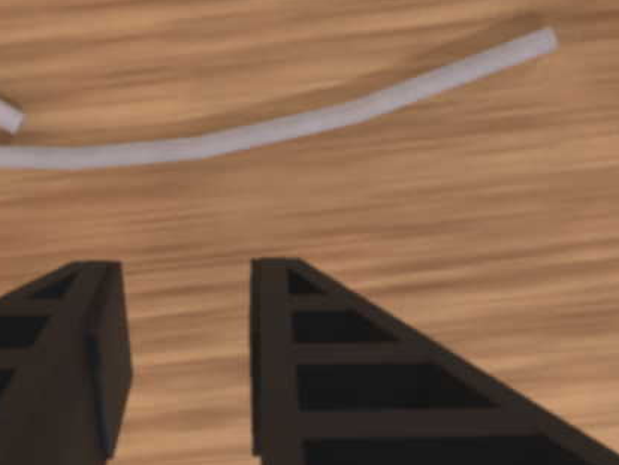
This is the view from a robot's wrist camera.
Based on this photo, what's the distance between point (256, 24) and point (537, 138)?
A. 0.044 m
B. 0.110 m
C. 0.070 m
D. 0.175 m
C.
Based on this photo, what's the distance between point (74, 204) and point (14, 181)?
0.015 m
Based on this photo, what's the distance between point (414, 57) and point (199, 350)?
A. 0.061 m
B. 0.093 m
B.
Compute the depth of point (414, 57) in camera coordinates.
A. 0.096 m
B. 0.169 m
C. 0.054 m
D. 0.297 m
B.
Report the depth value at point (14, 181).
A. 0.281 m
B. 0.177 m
B.
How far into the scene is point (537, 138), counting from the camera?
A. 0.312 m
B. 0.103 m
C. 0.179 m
C.
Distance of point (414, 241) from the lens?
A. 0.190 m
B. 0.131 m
A.
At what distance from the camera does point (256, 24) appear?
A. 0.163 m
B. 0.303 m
A.
